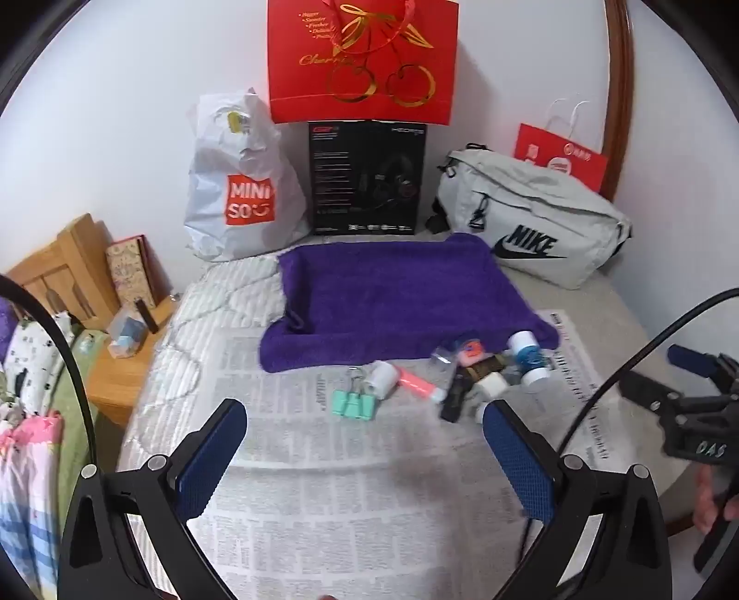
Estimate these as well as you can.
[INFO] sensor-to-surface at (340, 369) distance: 32.9 centimeters.
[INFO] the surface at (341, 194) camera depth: 49.2 centimeters.
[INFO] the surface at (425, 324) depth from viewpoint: 37.5 centimeters.
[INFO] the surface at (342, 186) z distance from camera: 48.1 centimeters.
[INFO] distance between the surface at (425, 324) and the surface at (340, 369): 13.0 centimeters.
